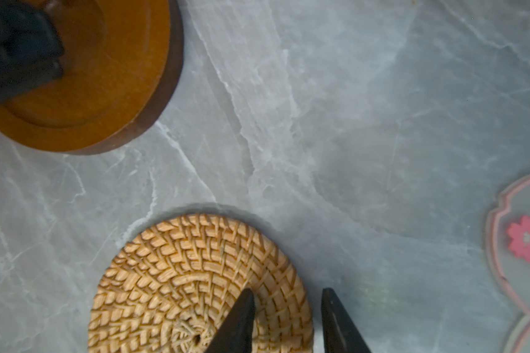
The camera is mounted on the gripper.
### left/right + up/down from the gripper's centerline to the rattan coaster near (190,289)
Answer in cm.
Left: 4.7 cm / up: 0.1 cm

